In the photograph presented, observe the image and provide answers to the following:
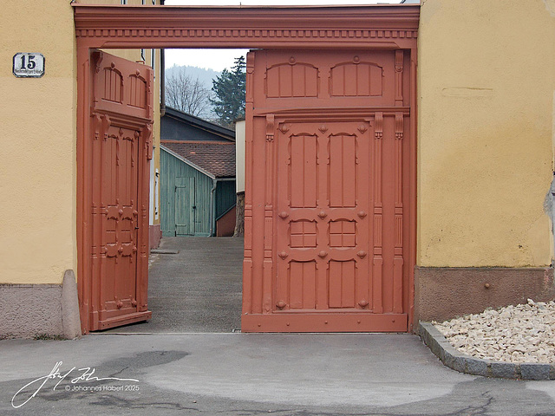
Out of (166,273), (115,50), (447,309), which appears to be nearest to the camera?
(447,309)

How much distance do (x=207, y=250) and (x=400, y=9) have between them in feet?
39.8

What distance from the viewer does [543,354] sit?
6.83m

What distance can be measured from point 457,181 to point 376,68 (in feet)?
5.15

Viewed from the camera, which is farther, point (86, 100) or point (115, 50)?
point (115, 50)

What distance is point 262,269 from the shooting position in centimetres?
898

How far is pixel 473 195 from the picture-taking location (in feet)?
28.3

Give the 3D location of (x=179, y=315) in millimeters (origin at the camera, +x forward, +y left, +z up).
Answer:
(10664, 1286, -1423)

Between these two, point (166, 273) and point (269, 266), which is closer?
point (269, 266)

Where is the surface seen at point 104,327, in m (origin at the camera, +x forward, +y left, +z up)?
(9.26, 1.98, -1.36)

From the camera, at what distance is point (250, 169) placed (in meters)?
8.97

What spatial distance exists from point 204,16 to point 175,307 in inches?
175

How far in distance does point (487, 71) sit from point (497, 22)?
526mm

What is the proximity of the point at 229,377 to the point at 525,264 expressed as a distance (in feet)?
11.9

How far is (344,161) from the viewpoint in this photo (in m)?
9.00

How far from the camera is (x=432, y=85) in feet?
28.4

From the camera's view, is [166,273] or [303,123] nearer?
[303,123]

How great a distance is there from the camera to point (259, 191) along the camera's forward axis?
29.5 ft

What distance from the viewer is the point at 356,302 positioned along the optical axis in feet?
29.4

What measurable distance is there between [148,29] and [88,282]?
9.44ft

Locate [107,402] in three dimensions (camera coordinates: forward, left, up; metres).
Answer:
(5.90, 1.24, -1.42)

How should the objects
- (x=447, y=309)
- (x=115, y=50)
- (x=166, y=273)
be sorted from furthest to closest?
(x=166, y=273), (x=115, y=50), (x=447, y=309)

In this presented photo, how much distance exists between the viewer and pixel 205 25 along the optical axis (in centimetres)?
885
